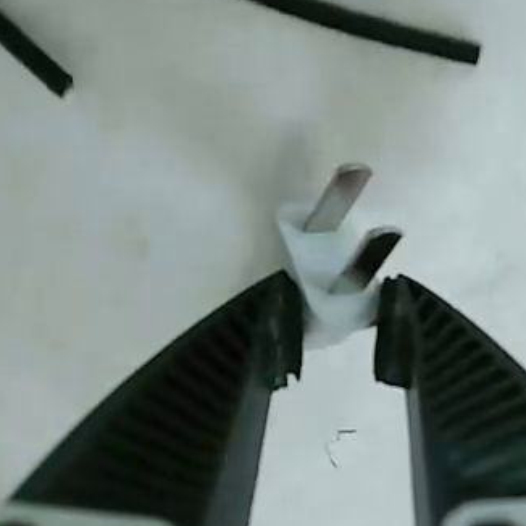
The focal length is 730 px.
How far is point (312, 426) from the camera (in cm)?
16.4
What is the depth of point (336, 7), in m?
0.12
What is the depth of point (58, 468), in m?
0.09
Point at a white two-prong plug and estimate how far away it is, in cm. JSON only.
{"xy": [333, 262], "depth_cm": 13.1}
